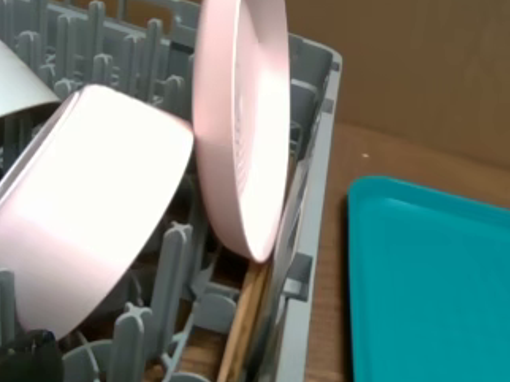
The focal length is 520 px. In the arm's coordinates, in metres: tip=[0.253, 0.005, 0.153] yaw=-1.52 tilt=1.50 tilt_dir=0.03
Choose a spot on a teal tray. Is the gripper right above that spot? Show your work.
Teal tray: pixel (483, 281)
Spot straight below the gripper: below the image
Gap right in the image ≈ 0.197 m
Gap up in the image ≈ 0.254 m
Image right, in the arm's axes = (cos(yaw), sin(yaw)) = (cos(-1.52), sin(-1.52)) = (0.051, -0.999)
Image up, in the arm's axes = (-sin(yaw), cos(yaw)) = (0.999, 0.051)
Move = gap right × image right + gap up × image up = 0.197 × (0.051, -0.999) + 0.254 × (0.999, 0.051) = (0.264, -0.184) m
Goal = tip + move = (0.253, 0.005) + (0.264, -0.184) = (0.517, -0.179) m
Length of the move = √(0.264² + (-0.184)²) = 0.322 m
Lined up (within 0.02 m)? 0.322 ≥ 0.02, so no
